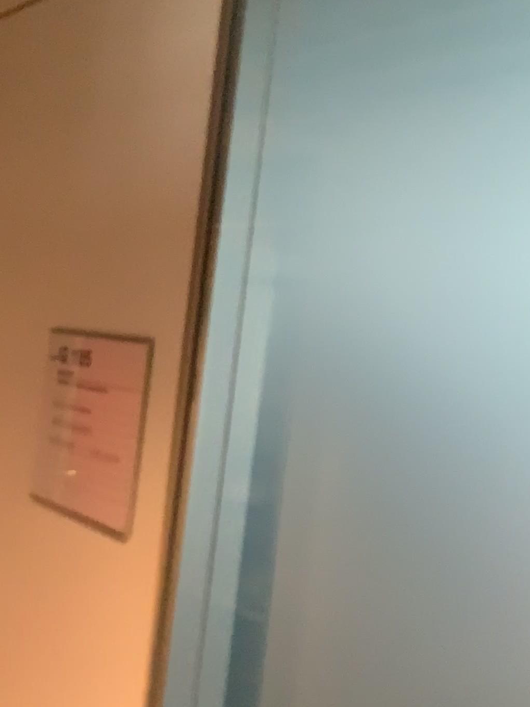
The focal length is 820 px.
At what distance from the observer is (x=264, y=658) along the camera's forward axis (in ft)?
2.81

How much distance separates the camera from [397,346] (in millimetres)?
764

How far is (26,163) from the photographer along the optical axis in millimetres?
1109

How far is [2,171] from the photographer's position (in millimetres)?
1159

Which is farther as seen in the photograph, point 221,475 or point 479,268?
point 221,475

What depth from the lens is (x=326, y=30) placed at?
0.86m

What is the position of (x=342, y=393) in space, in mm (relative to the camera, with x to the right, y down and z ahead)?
(76, 39, 807)

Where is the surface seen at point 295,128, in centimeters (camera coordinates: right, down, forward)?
(3, -24, 87)

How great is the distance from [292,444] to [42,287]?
41 cm

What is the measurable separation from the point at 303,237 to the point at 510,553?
0.38m

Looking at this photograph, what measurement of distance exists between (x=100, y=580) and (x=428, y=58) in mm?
630

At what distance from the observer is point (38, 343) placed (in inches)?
41.1

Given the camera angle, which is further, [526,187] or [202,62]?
[202,62]

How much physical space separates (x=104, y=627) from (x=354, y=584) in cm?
29

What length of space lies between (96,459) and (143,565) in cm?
14

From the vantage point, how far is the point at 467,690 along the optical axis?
684 mm

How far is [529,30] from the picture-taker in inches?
27.3

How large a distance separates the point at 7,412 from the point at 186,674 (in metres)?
0.44

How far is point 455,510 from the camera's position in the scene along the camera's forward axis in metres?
0.71

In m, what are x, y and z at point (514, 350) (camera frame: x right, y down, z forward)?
(0.20, 0.00, 0.68)

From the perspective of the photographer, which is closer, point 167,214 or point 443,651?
point 443,651
